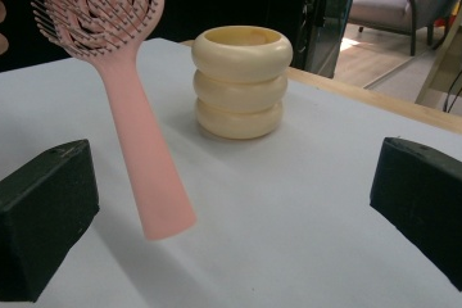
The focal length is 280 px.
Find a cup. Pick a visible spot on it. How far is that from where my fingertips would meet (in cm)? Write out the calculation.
Where the fingertips would meet: pixel (235, 170), depth: about 11.2 cm
Cup: pixel (241, 80), depth: about 26.1 cm
Ahead = object depth - fingertip depth = 26.1 - 11.2 = 14.9 cm
Right of the fingertips: about 1.7 cm
Down from the fingertips: about -7.5 cm
Straight-line distance = sqrt(ahead^2 + right^2 + down^2) = sqrt(14.9^2 + 1.7^2 + (-7.5)^2) = 16.8 cm
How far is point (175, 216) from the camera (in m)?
0.152
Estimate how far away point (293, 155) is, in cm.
28.3
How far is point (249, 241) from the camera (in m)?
0.201
